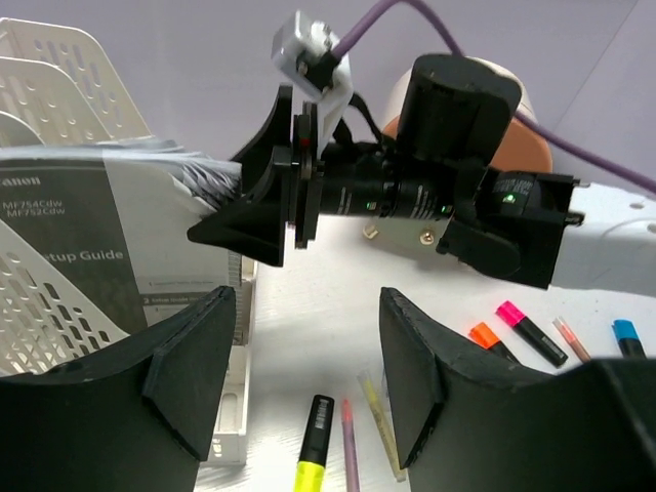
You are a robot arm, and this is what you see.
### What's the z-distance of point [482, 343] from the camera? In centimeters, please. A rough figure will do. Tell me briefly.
Looks like 53cm.

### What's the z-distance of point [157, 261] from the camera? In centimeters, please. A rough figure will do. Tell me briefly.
Looks like 37cm.

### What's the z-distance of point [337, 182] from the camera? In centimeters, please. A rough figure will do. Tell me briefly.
Looks like 29cm.

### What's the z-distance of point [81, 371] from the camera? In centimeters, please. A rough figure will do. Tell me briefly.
Looks like 7cm.

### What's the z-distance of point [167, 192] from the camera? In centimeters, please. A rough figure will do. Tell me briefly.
Looks like 31cm.

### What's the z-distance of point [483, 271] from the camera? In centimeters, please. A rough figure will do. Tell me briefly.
Looks like 28cm.

